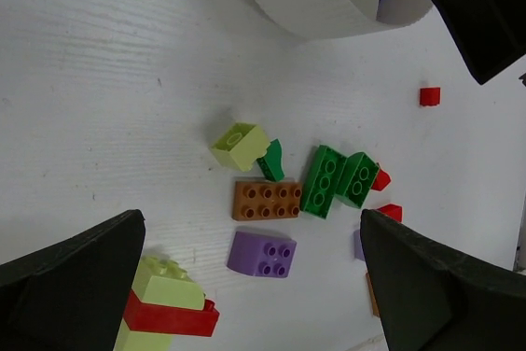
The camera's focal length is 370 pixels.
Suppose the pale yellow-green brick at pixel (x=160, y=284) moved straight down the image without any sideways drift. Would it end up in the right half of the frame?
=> no
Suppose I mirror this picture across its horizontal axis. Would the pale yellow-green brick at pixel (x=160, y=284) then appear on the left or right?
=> left
